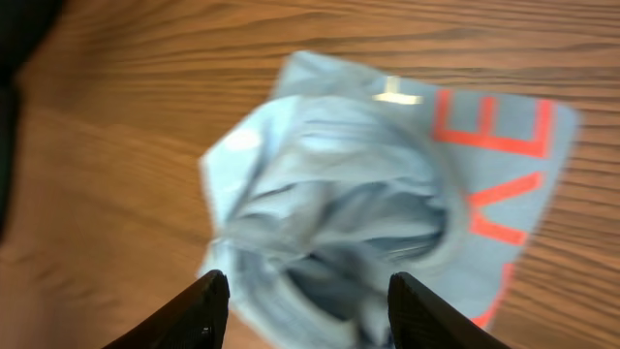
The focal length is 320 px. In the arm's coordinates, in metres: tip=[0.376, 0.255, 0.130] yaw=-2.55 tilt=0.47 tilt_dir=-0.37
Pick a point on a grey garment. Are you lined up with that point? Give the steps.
Grey garment: at (339, 190)
Spot straight below the gripper: (356, 218)
Error right in the image: about -0.011 m
Error up in the image: about 0.018 m
Image right, in the arm's axes = (cos(yaw), sin(yaw)) = (cos(-2.55), sin(-2.55)) = (-0.830, -0.558)
Image up, in the arm's axes = (-sin(yaw), cos(yaw)) = (0.558, -0.830)
Move = error right * image right + error up * image up = -0.011 * (-0.830, -0.558) + 0.018 * (0.558, -0.830) = (0.019, -0.009) m
New position = tip + move = (0.376, 0.255) + (0.019, -0.009) = (0.395, 0.246) m
Distance to move = sqrt(0.019^2 + (-0.009)^2) = 0.021 m
Lined up (within 0.02 m)? 0.021 >= 0.02, so no
